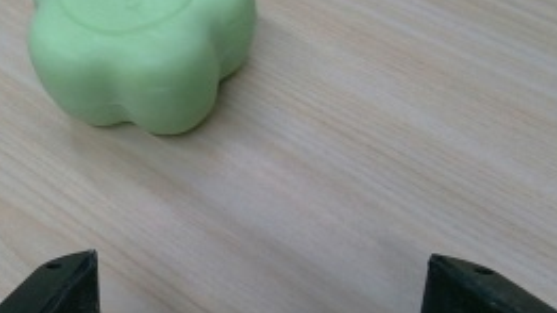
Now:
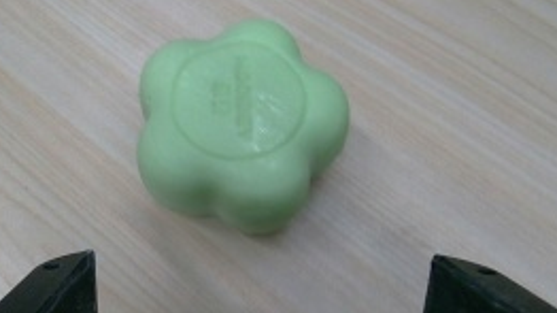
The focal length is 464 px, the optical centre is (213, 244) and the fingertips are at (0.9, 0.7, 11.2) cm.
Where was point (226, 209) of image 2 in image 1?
[127, 96]
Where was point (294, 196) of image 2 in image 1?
[194, 69]
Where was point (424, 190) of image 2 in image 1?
[354, 77]
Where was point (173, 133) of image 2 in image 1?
[60, 15]
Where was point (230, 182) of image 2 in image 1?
[123, 59]
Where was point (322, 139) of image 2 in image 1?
[220, 8]
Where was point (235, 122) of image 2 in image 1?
out of view
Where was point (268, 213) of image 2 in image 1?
[170, 92]
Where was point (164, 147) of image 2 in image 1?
[53, 33]
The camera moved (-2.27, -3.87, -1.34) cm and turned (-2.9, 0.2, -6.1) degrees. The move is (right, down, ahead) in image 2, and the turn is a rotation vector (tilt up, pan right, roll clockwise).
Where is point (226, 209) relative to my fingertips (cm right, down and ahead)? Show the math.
In image 1: (127, 96)
Lens distortion: small
Corrected for the turn = (127, 96) rotated by (2.9, -0.2, 6.1) degrees = (142, 61)
Parallax in y = 61 - 209 = -148 px
Pixels from centre = 61 - 244 = -183 px
Depth = (focal length * move down - pixels from centre * move ahead) / parallax = (464 * (-3.87) - (-183) * (-1.34)) / (-148) = (-1795.68 - 245.22) / (-148) = -2040.9 / (-148) = 13.8 cm
Right of the camera = (x - centre x) * depth / focal length = (226 - 213) * 13.8 / 464 = 0.4 cm
Down from the camera = (y - centre y) * depth / focal length = (209 - 244) * 13.8 / 464 = -1.0 cm
From the fingertips = (right, down, depth) - fingertips = (0.4, -1.0, 13.8) - (0.9, 0.7, 11.2) = (-0.5, -1.7, 2.6) cm
If I closed now, would that point be between the fingertips? no
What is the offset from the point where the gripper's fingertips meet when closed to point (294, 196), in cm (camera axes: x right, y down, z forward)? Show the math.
In image 1: (194, 69)
Lens distortion: small
Corrected for the turn = (194, 69) rotated by (2.9, -0.2, 6.1) degrees = (212, 41)
Parallax in y = 41 - 196 = -155 px
Pixels from centre = 41 - 244 = -203 px
Depth = (focal length * move down - pixels from centre * move ahead) / parallax = (464 * (-3.87) - (-203) * (-1.34)) / (-155) = (-1795.68 - 272.02) / (-155) = -2067.7 / (-155) = 13.3 cm
Right of the camera = (x - centre x) * depth / focal length = (294 - 213) * 13.3 / 464 = 2.3 cm
Down from the camera = (y - centre y) * depth / focal length = (196 - 244) * 13.3 / 464 = -1.4 cm
From the fingertips = (right, down, depth) - fingertips = (2.3, -1.4, 13.3) - (0.9, 0.7, 11.2) = (1.4, -2.1, 2.1) cm
If I closed now, would that point be between the fingertips? no
